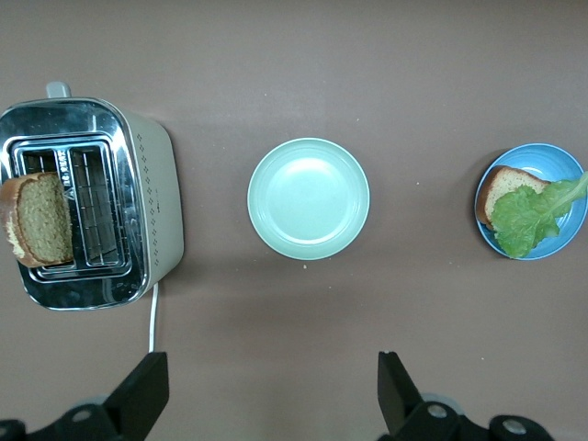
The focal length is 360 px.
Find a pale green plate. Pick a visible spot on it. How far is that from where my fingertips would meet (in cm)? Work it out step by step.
Where the fingertips would meet: pixel (274, 358), depth ≈ 16.4 cm
Pale green plate: pixel (308, 198), depth ≈ 59.5 cm
Forward = object depth − fingertip depth = 59.5 − 16.4 = 43.1 cm
Right of the fingertips ≈ 2.9 cm
Down from the fingertips ≈ -10.5 cm
Distance = √(forward² + right² + down²) = √(43.1² + 2.9² + (-10.5)²) = 44.5 cm
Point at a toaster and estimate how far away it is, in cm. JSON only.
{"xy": [152, 197], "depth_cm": 45.0}
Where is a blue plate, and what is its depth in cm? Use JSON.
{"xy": [567, 220], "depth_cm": 61.3}
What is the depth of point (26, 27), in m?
0.54
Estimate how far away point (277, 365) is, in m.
0.64
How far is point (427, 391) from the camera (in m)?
0.66
